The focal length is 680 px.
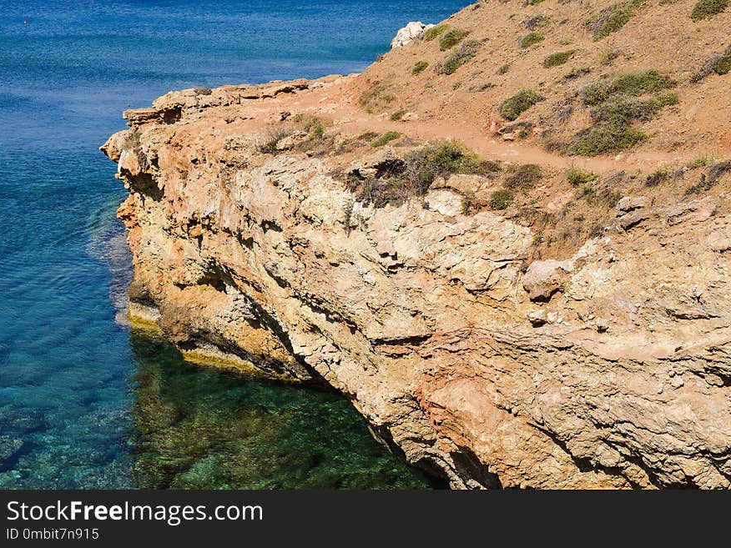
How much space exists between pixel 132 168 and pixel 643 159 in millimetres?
19475

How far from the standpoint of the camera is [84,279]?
3270 cm

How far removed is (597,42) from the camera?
79.2ft

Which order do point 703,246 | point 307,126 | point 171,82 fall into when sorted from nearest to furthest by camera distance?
1. point 703,246
2. point 307,126
3. point 171,82

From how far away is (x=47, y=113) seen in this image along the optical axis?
57217 mm

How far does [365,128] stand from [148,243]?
1150 centimetres

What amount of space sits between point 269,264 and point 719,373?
497 inches

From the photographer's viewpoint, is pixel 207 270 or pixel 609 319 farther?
pixel 207 270

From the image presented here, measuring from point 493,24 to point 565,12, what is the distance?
122 inches

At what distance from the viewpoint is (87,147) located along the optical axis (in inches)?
1991

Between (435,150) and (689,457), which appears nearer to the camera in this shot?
(689,457)

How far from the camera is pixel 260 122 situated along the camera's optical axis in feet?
82.6

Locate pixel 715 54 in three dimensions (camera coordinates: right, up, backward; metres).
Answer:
(10.16, 6.37, -19.79)

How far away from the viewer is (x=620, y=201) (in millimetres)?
15445

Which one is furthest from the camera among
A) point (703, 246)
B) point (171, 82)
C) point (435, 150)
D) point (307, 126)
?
point (171, 82)

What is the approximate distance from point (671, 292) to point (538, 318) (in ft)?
9.22

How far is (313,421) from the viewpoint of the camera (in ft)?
72.1

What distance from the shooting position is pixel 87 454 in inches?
802

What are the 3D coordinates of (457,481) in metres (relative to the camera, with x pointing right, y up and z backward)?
(2.47, -5.56, -18.25)

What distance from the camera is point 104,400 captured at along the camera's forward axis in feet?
76.1

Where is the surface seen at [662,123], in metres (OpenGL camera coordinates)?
(8.08, 4.10, -18.53)

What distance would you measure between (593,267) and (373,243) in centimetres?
539

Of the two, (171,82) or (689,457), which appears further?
(171,82)
